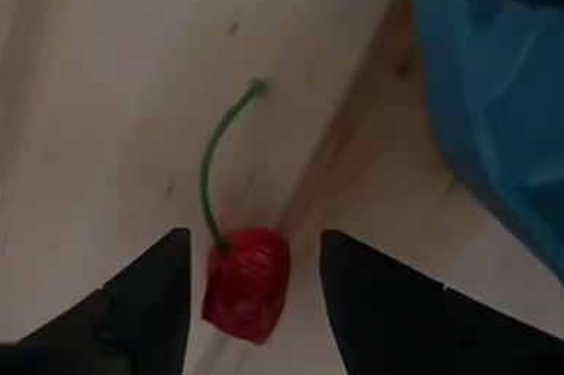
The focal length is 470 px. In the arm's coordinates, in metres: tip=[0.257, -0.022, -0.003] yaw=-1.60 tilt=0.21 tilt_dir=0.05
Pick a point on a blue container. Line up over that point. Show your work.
Blue container: at (550, 65)
Going straight down, the gripper lands at: (257, 255)
Error right in the picture ≈ 0.063 m
Error up in the picture ≈ 0.043 m
Picture right, in the arm's axes = (cos(yaw), sin(yaw)) = (cos(-1.60), sin(-1.60)) = (-0.029, -1.000)
Picture up, in the arm's axes = (-sin(yaw), cos(yaw)) = (1.000, -0.029)
Move = error right × picture right + error up × picture up = 0.063 × (-0.029, -1.000) + 0.043 × (1.000, -0.029) = (0.041, -0.064) m
Target = tip + move = (0.257, -0.022) + (0.041, -0.064) = (0.298, -0.086) m
Length of the move = √(0.041² + (-0.064)²) = 0.076 m
Lined up before moving (within 0.02 m)? 0.076 ≥ 0.02, so no
